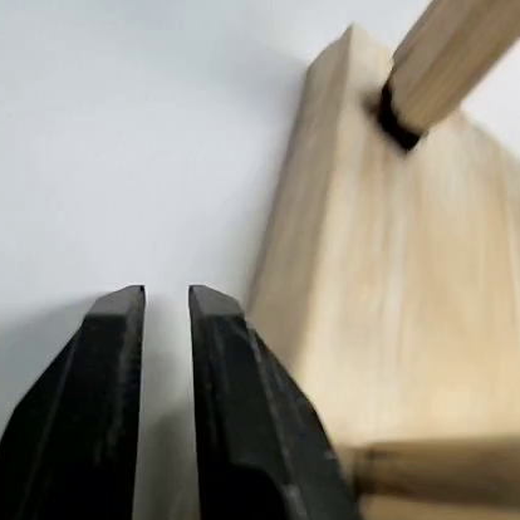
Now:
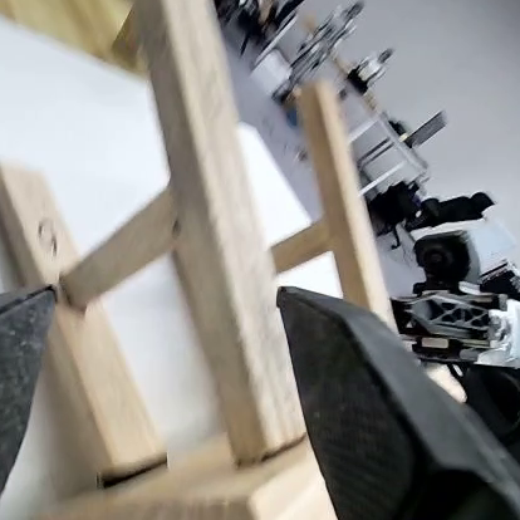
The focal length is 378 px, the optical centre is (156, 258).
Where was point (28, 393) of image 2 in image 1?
on the gripper
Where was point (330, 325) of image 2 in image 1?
on the gripper
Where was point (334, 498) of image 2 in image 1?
on the gripper
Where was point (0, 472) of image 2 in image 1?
on the gripper
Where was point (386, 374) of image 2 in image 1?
on the gripper
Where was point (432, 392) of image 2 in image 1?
on the gripper
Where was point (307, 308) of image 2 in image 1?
on the gripper
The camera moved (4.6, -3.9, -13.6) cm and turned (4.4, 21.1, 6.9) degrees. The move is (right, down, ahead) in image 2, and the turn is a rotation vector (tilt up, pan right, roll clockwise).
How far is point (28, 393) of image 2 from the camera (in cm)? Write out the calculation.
In image 1: it moves with the camera, so can't triangulate
Depth ≈ 8.4 cm
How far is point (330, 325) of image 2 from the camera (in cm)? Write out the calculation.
In image 1: it moves with the camera, so can't triangulate
Depth ≈ 7.2 cm
